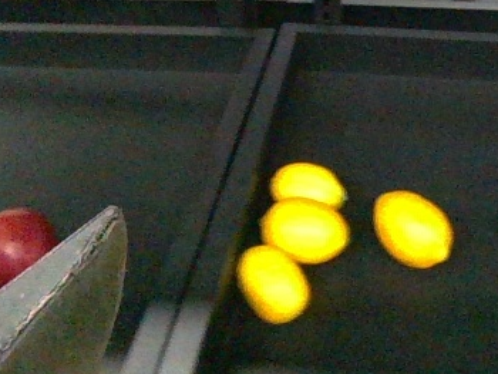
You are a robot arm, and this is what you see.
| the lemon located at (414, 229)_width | 7.7 centimetres |
